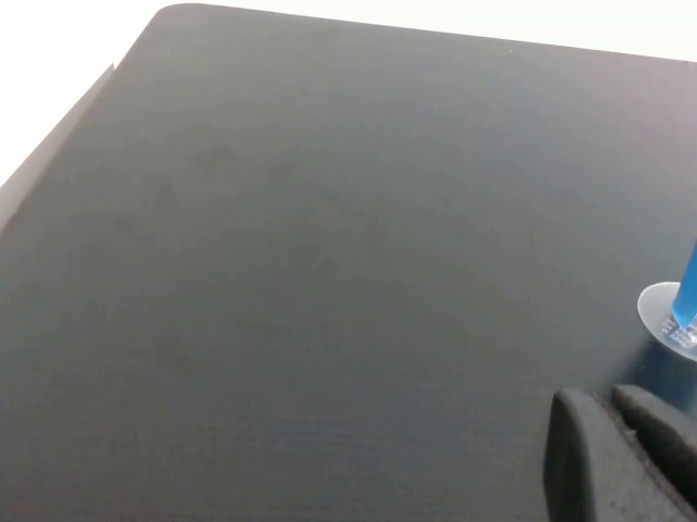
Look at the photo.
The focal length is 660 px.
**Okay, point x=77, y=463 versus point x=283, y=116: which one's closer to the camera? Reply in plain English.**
Of point x=77, y=463 and point x=283, y=116, the lower depth value goes to point x=77, y=463.

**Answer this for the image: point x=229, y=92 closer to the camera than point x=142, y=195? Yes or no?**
no

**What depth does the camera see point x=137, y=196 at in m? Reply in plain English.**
Along the camera's viewing axis, point x=137, y=196 is 0.334 m out.

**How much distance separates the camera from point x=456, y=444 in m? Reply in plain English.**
From where the picture was taken, point x=456, y=444 is about 0.237 m away.

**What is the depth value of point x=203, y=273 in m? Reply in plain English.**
The distance between the lens and point x=203, y=273 is 0.293 m.

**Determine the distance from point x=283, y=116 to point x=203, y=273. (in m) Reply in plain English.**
Measured in 3D, the distance from point x=283, y=116 to point x=203, y=273 is 0.163 m.

